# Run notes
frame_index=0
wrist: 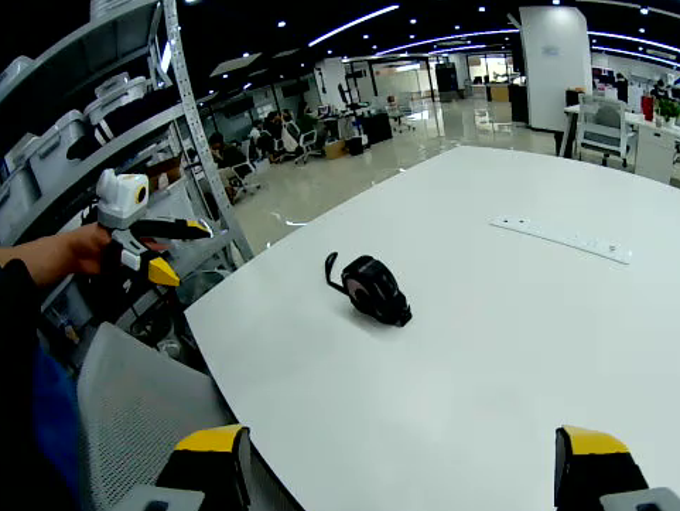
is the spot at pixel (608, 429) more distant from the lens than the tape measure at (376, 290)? No.
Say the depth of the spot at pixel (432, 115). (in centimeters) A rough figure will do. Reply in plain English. 594 cm or so.
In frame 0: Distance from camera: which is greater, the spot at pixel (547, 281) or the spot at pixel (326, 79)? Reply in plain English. the spot at pixel (326, 79)
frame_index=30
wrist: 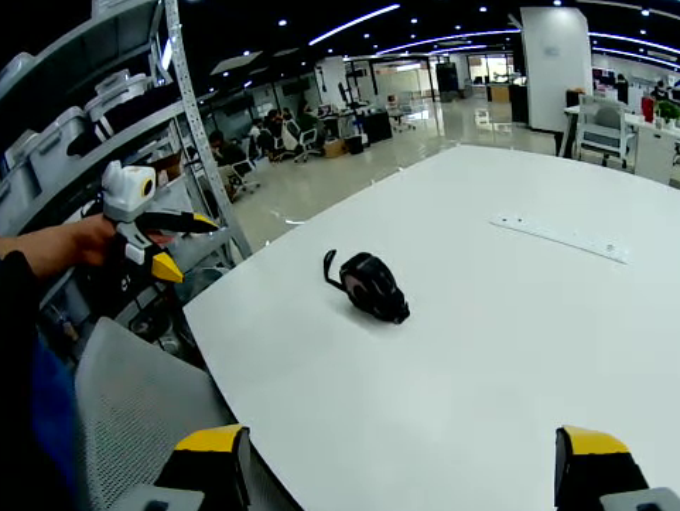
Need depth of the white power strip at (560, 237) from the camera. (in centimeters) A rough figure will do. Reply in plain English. Somewhere near 45 cm.
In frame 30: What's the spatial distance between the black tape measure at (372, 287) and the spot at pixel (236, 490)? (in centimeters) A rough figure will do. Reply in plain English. That's roughly 34 cm.
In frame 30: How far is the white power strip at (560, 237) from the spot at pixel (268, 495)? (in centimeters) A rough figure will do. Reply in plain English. They're about 62 cm apart.
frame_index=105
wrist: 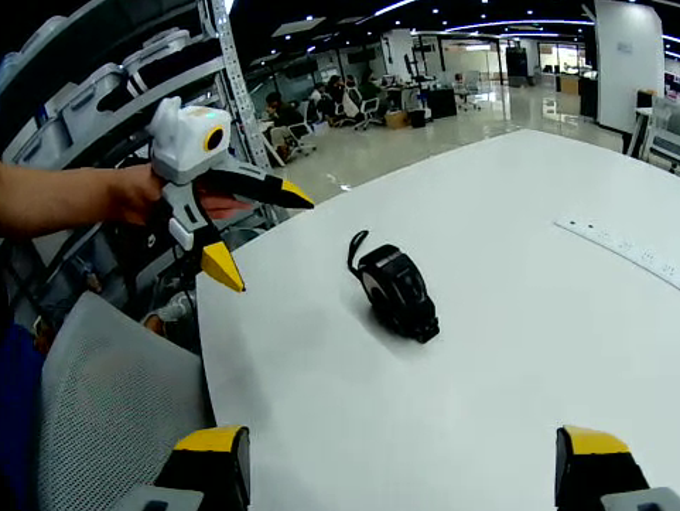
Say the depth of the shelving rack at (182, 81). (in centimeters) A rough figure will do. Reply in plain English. It's roughly 79 cm from the lens.
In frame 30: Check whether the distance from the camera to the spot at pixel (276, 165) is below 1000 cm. Yes.
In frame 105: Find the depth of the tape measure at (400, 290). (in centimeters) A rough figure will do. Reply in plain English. The depth is 29 cm.
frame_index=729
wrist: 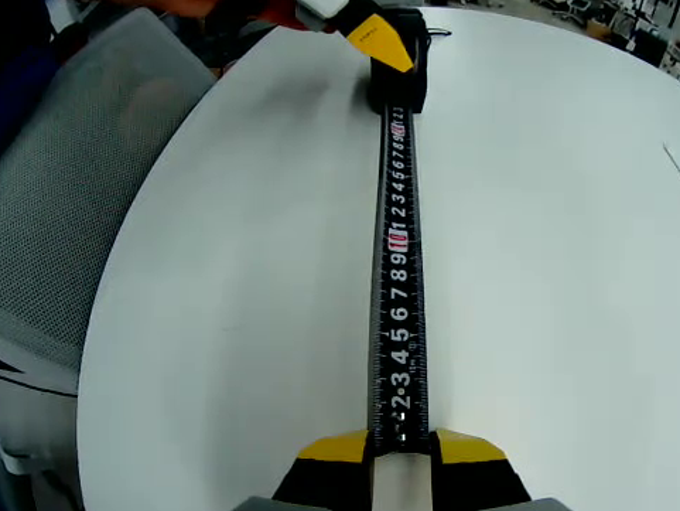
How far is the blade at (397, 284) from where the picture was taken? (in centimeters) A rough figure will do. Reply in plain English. Roughly 14 cm from the viewpoint.
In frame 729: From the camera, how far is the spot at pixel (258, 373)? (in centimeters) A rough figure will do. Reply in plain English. I'd estimate 15 cm.
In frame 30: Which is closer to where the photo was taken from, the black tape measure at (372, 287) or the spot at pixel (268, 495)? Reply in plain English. The spot at pixel (268, 495) is in front.
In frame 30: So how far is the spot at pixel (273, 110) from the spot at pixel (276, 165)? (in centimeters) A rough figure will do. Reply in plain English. Around 139 cm.
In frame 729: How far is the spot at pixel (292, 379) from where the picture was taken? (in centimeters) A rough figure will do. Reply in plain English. 14 cm, roughly.
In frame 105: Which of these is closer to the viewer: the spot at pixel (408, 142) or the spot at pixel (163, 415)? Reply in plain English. The spot at pixel (163, 415) is closest.
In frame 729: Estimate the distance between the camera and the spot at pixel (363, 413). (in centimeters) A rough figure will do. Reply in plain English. 13 cm, roughly.
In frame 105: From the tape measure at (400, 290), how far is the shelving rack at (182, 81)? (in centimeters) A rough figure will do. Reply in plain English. Around 101 cm, point to point.
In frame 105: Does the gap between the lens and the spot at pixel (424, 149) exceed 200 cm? Yes.
